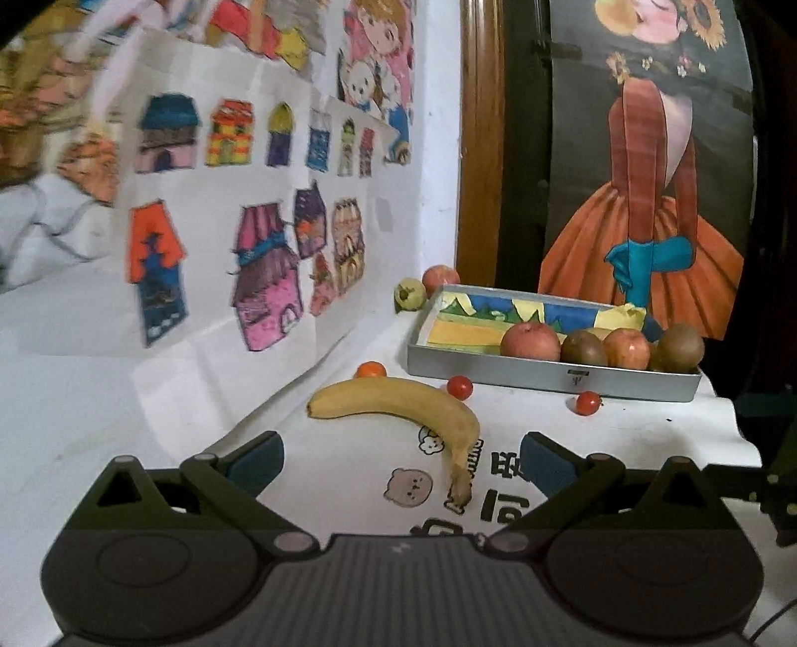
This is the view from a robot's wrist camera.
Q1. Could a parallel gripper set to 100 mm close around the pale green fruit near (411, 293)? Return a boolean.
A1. True

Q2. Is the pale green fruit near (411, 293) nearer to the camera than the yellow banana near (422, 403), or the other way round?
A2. The yellow banana

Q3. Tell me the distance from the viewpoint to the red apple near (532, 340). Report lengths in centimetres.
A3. Roughly 37.5 cm

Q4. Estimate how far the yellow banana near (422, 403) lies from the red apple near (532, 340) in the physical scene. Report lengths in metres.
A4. Roughly 0.145 m

